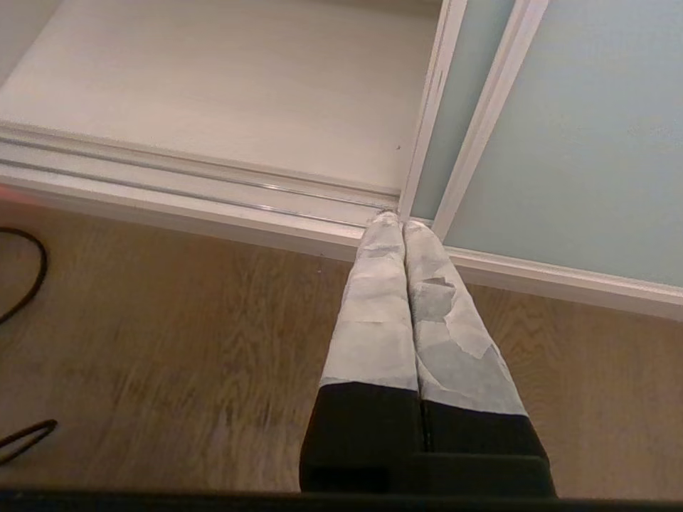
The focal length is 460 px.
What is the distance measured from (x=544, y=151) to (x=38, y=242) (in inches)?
31.81

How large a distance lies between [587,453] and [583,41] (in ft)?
1.96

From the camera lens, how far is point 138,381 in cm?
70.4

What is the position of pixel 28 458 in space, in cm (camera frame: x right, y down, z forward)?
(-44.5, 28.8, 65.4)

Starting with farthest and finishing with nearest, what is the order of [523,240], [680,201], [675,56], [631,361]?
[631,361]
[523,240]
[680,201]
[675,56]

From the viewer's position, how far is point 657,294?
2.336 feet

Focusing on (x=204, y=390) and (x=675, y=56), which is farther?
(x=204, y=390)

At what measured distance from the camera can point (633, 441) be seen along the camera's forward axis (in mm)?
688

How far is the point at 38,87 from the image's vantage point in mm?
839

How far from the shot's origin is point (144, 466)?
0.65 metres

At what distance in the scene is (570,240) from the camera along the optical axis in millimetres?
632

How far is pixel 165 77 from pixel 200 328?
0.47 metres

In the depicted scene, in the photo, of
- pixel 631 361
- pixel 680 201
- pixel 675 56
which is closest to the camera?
pixel 675 56

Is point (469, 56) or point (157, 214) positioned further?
point (157, 214)

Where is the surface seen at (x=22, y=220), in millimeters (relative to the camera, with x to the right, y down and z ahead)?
(-561, -62, 814)

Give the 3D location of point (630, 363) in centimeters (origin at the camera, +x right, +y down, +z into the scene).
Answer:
(48.3, 17.9, 73.9)

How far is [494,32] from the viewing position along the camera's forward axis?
40.5 cm

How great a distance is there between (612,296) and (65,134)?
0.97 m

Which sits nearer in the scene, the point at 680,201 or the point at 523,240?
the point at 680,201

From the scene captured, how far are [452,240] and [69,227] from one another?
658 millimetres

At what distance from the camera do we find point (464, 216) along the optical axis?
2.037 feet

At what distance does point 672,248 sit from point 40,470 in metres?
0.94

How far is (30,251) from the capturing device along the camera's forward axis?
0.79 meters
